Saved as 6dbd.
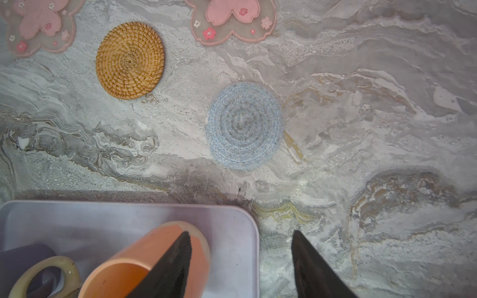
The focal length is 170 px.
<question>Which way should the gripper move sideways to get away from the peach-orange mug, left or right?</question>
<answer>right</answer>
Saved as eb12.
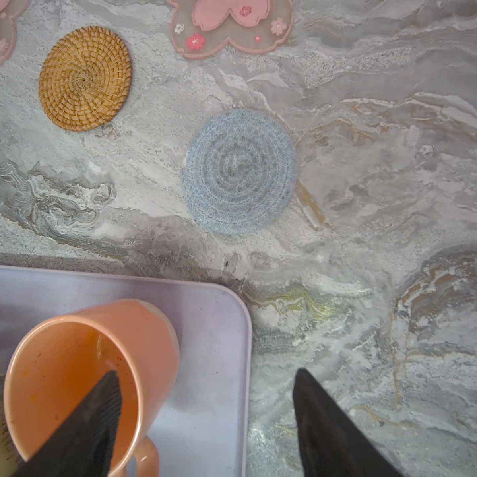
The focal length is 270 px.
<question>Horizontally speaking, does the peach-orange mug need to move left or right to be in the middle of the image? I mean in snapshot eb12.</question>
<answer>right</answer>
